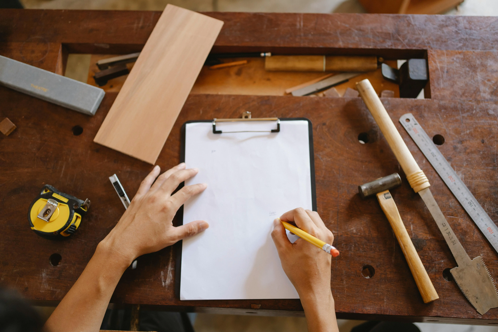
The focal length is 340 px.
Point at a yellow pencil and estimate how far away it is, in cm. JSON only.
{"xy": [311, 239], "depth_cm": 47.0}
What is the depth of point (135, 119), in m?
0.60
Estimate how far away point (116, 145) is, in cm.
59.1
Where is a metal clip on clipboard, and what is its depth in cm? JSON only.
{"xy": [246, 118], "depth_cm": 58.8}
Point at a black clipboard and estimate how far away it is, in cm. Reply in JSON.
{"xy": [181, 159], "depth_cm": 58.3}
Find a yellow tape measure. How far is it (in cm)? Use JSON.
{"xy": [56, 213], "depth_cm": 53.2}
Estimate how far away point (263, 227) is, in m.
0.55
